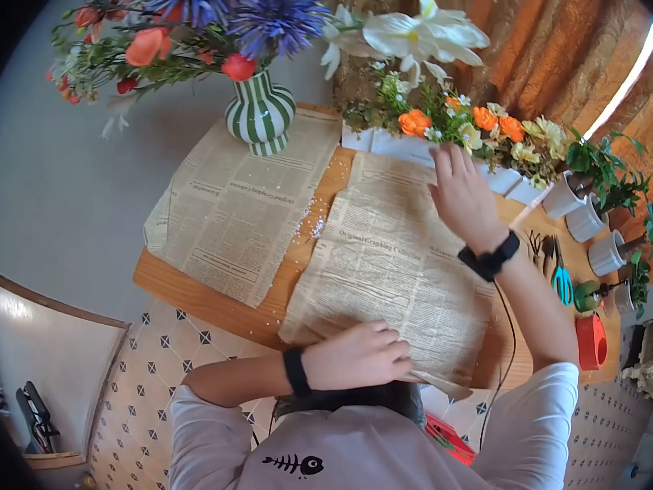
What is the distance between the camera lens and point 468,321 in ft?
1.253

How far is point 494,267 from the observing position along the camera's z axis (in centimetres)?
27.7

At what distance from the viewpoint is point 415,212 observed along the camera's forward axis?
46.9 cm

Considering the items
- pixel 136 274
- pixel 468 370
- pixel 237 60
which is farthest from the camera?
pixel 136 274

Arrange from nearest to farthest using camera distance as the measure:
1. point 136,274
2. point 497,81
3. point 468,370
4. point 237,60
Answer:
point 237,60 → point 468,370 → point 136,274 → point 497,81

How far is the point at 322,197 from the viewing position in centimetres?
48.9

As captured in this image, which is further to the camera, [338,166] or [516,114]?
[516,114]

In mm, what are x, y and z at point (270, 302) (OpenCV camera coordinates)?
(-98, 98, 415)

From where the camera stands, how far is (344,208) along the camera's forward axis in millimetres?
454

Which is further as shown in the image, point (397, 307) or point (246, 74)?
point (397, 307)

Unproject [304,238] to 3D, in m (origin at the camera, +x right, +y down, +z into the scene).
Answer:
(-0.041, -0.011, 0.459)

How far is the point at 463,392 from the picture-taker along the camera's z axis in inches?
12.33

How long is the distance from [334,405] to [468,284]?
385mm

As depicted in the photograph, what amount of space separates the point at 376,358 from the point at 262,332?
211mm

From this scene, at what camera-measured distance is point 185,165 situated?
53.5 cm

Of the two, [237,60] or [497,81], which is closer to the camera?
[237,60]

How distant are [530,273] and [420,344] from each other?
0.216 m

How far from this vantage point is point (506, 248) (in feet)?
0.848

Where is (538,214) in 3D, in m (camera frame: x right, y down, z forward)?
(0.550, -0.083, 0.474)

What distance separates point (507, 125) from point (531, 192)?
237mm

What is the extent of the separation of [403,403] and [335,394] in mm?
157

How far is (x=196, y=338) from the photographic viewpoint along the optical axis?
3.733 feet

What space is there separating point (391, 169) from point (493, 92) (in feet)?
2.632
